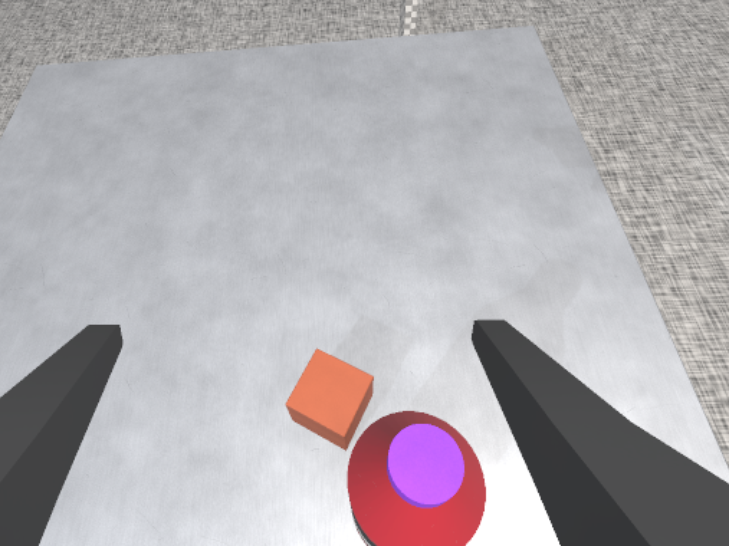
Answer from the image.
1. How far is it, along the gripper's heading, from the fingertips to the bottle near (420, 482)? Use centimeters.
approx. 3.6 centimeters
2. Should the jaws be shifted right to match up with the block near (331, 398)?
yes
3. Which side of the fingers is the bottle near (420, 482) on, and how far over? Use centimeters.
right by 4.7 centimeters
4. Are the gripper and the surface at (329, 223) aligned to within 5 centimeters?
no
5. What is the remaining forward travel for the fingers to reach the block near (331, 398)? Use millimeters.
approx. 155 millimeters
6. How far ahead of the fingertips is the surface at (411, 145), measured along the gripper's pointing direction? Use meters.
approx. 0.402 meters
